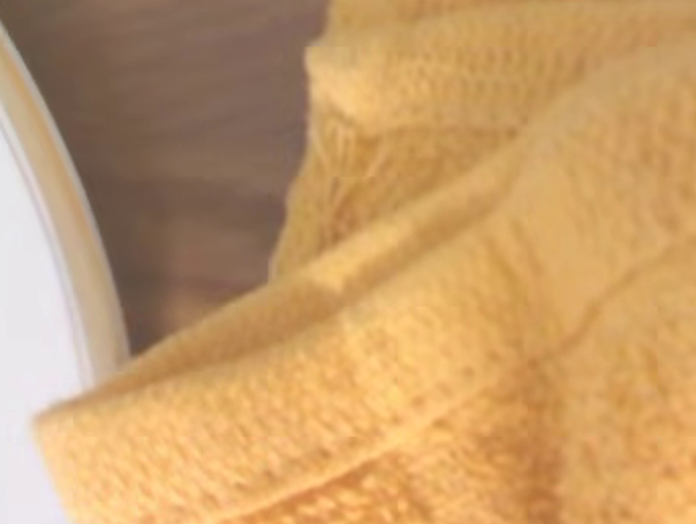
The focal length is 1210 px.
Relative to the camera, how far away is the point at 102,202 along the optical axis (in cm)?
17.6

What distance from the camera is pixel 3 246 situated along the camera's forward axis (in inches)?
6.43

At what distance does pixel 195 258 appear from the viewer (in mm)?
173

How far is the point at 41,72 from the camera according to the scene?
17.8 centimetres

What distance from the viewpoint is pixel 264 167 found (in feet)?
0.551

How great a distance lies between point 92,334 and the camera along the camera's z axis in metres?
0.161

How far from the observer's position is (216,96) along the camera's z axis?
170mm

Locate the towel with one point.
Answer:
(642, 399)

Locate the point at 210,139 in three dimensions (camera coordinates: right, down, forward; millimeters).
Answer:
(-19, -17, 170)

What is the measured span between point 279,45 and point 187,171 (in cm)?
2.2

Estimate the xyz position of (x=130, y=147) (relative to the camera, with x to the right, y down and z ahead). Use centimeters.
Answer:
(-3.1, -1.6, 17.4)

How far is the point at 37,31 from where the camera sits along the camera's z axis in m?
0.178
